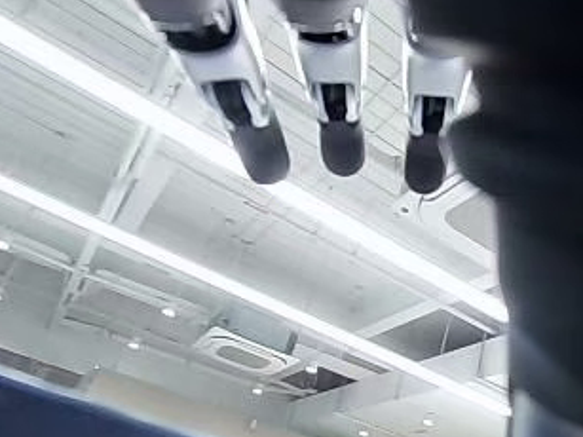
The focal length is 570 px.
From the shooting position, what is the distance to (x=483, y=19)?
0.05 metres

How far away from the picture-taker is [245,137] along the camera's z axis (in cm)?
19.3

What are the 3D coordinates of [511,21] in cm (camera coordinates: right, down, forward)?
(1.9, -1.7, 4.9)

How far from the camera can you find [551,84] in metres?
0.05

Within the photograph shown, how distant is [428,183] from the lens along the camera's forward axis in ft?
0.62

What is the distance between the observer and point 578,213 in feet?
0.17

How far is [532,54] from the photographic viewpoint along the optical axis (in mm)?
51

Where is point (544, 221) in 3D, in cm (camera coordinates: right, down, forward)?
(2.5, 0.0, 5.4)

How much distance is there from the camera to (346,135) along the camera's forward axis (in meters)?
0.20

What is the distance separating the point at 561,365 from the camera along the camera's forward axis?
2.25 inches

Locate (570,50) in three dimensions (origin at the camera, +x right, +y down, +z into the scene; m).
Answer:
(0.025, -0.016, 0.050)

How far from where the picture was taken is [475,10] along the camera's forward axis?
5.0cm
